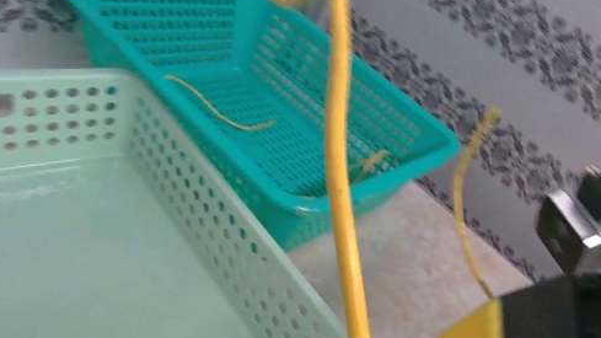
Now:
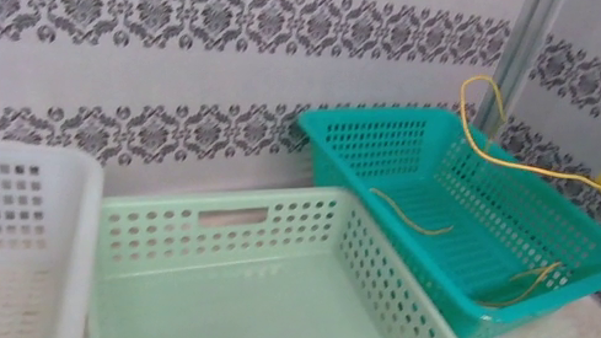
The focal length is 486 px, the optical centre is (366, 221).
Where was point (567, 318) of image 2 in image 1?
[396, 209]
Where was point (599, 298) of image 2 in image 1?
[427, 187]
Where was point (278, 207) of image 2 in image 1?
[28, 94]
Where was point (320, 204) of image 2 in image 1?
[93, 91]
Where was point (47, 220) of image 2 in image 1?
out of view
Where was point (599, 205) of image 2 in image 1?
[425, 94]
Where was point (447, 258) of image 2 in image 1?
[269, 155]
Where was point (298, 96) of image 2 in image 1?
out of view
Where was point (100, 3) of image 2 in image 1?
out of view
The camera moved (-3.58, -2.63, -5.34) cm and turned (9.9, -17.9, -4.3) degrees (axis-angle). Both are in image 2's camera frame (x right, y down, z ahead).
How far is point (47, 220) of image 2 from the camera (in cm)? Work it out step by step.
In image 1: out of view, so can't triangulate
Depth ≈ 41.8 cm
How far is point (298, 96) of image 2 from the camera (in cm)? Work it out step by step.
In image 1: out of view, so can't triangulate
Depth ≈ 59.3 cm
